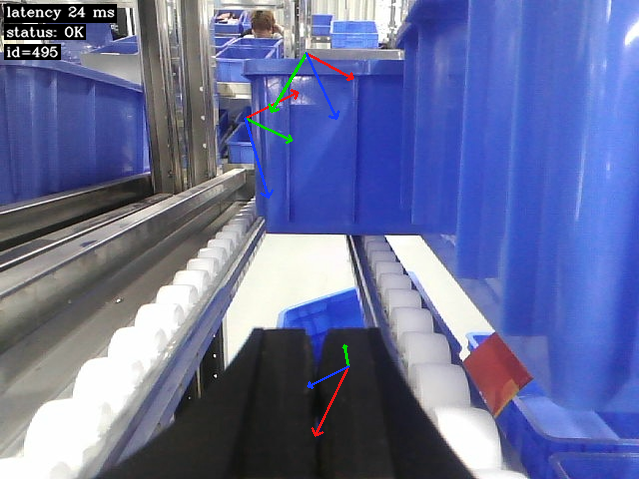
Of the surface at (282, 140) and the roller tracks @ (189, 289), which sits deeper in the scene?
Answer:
The surface at (282, 140).
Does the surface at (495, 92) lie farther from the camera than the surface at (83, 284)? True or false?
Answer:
False.
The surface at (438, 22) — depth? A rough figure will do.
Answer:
Roughly 33 centimetres.
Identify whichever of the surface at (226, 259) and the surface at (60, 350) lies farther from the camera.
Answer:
The surface at (226, 259).
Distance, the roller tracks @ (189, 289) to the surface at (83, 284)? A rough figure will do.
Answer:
Roughly 8 centimetres.
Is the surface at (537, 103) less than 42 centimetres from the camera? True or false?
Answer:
True.
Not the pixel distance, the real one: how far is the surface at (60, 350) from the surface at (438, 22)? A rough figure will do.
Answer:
Roughly 33 centimetres.
